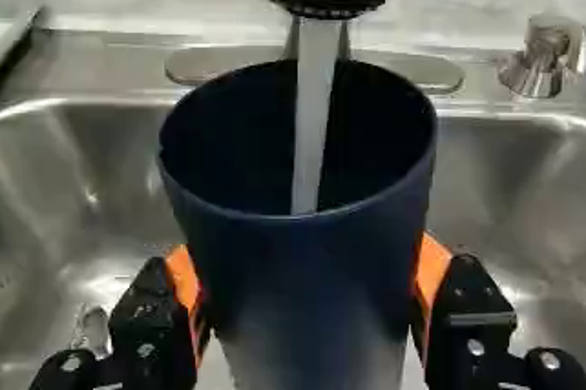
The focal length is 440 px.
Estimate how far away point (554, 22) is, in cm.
35.2
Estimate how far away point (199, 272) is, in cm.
11.9
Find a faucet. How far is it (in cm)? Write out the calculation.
Pixel: (555, 68)
Edges: (528, 95), (573, 20)
Span in pixels = sqrt((573 - 528)^2 + (95 - 20)^2) = 87 px
Physical span ≈ 6.8 cm
Depth = focal length * physical span / span in pixels = 440 * 6.8 / 87 = 34.4 cm
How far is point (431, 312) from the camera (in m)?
0.137
